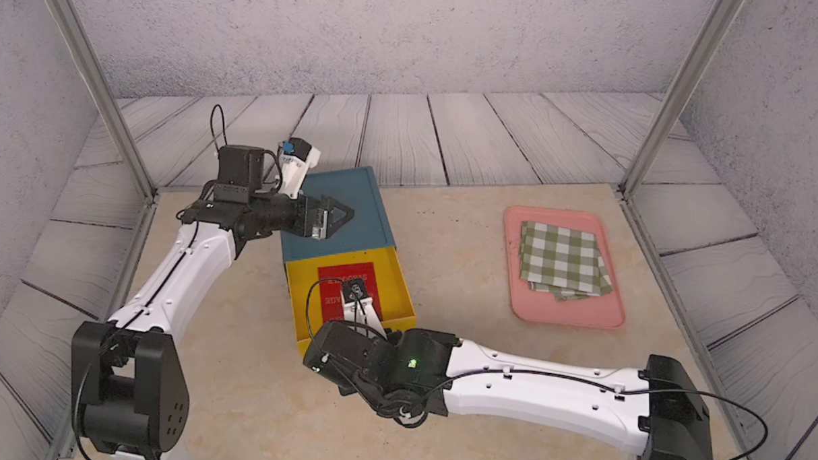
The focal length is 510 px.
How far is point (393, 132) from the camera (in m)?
1.16
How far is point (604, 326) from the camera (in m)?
1.00
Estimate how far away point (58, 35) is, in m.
0.93
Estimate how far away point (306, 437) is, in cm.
86.3
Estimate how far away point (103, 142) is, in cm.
111.0
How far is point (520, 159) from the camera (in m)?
1.21
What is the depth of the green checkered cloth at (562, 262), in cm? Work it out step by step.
Endpoints: (517, 256), (606, 268)
Real size ≈ 18.3 cm
Apparent size = √((606 - 517)² + (268 - 256)²) = 90 px
Distance from the camera = focal length · real size / apparent size = 510 · 18.3 / 90 = 103.7 cm
